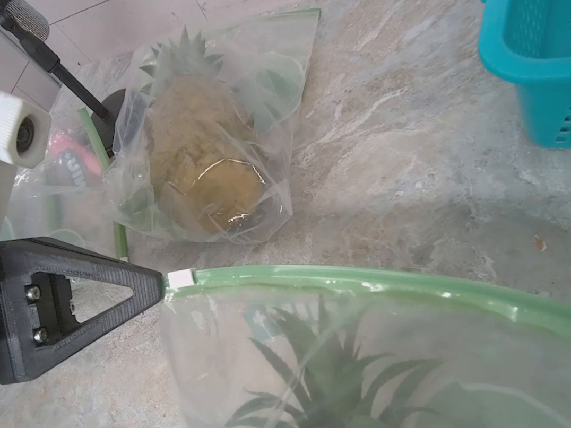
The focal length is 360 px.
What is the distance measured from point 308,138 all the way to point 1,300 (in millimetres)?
302

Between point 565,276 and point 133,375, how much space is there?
37.4 cm

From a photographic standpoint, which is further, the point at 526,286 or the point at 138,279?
the point at 526,286

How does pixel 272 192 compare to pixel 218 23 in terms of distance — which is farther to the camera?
pixel 218 23

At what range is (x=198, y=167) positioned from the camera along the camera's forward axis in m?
0.282

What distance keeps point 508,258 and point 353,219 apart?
118 millimetres

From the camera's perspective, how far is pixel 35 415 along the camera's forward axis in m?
0.372

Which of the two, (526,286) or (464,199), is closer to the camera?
(526,286)

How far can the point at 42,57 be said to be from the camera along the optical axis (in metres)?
0.450

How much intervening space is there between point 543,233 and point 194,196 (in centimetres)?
25.7

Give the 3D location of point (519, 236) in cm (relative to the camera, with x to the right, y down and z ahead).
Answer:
(16.6, 1.7, 27.1)

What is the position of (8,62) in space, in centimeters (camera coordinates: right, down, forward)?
(-55.6, -28.1, 69.9)

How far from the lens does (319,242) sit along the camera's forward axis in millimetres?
331

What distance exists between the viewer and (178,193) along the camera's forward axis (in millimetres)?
291

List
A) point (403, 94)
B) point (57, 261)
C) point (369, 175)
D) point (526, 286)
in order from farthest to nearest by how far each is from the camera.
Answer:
point (403, 94) > point (369, 175) > point (526, 286) > point (57, 261)

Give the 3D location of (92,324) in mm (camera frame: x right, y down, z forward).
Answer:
(-112, 59, 191)

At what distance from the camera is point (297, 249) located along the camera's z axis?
1.100 feet

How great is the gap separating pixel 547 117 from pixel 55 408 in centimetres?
51.2

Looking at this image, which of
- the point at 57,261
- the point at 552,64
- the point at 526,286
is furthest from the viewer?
the point at 526,286

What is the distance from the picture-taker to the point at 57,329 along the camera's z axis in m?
0.191

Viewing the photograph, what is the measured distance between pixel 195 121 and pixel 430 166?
0.668 ft

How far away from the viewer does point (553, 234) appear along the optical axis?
0.864 ft

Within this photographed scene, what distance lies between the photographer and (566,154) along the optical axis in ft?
0.939
